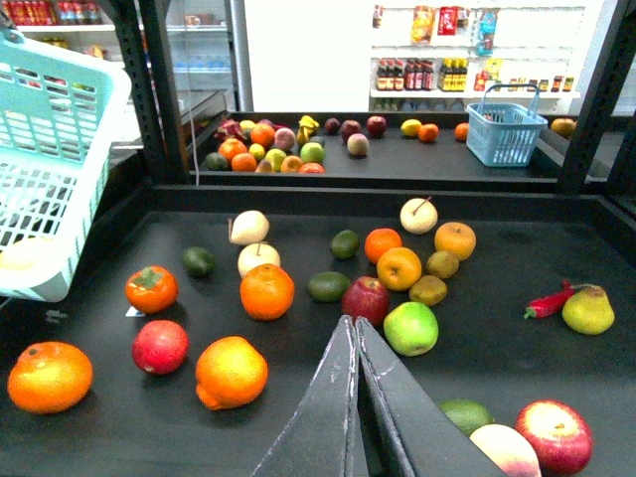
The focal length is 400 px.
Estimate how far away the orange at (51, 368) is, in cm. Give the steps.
Real size: about 9.1 cm
Edges: (44, 412), (56, 342)
Size in the image = sqrt((56 - 44)^2 + (412 - 342)^2) = 71 px
Depth = focal length * real size / size in the image = 400 * 9.1 / 71 = 51.3 cm
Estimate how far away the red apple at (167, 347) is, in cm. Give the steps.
Real size: about 7.8 cm
Edges: (132, 347), (188, 347)
Size in the image = 188 - 132 = 56 px
Depth = focal length * real size / size in the image = 400 * 7.8 / 56 = 55.7 cm
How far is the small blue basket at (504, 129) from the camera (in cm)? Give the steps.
Real size: about 27.5 cm
Edges: (469, 125), (547, 125)
Size in the image = 547 - 469 = 78 px
Depth = focal length * real size / size in the image = 400 * 27.5 / 78 = 141.0 cm
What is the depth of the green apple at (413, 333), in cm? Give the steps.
Real size: about 8.1 cm
Edges: (399, 305), (423, 353)
Size in the image = sqrt((423 - 399)^2 + (353 - 305)^2) = 54 px
Depth = focal length * real size / size in the image = 400 * 8.1 / 54 = 60.0 cm
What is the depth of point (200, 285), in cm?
79.2
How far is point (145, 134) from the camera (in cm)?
98.1
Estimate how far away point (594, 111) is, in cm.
91.5
